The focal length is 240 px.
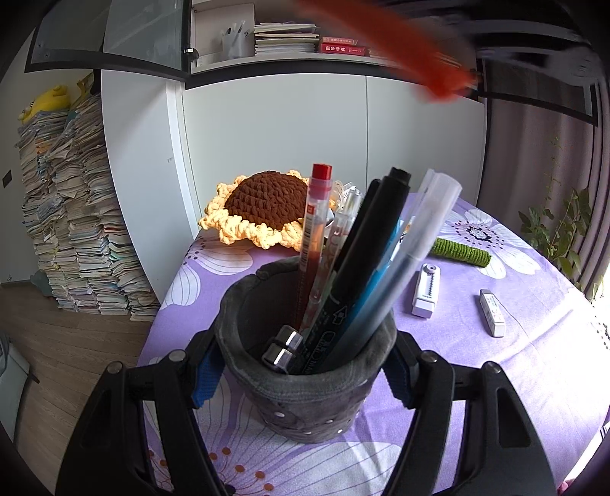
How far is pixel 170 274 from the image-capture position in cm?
67.3

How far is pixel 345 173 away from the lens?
659mm

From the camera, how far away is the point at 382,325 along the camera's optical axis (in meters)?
0.082

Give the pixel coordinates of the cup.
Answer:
(305, 373)

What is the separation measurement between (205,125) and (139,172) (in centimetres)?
22.4

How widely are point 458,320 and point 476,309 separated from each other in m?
0.033

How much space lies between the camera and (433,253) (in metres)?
0.272

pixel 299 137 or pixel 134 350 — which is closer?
pixel 299 137

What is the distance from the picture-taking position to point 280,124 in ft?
1.839

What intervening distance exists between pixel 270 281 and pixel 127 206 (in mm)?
686

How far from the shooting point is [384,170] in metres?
0.669

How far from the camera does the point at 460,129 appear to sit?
613 mm

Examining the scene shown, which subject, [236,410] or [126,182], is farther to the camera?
[126,182]

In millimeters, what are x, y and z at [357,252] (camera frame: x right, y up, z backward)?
(15, -1, -68)

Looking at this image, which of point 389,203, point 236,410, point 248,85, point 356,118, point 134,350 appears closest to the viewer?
point 389,203

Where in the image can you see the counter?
(533, 305)

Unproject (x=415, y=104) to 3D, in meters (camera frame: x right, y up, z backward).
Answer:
(0.336, 0.446, -0.563)

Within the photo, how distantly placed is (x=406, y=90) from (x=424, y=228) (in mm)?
722

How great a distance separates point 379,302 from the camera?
0.071 metres
